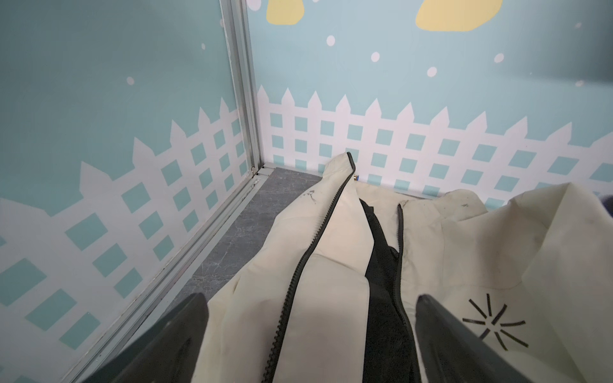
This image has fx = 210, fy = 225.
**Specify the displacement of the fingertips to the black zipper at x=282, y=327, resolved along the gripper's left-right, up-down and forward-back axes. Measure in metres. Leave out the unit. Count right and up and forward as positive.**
[-0.020, -0.069, 0.033]

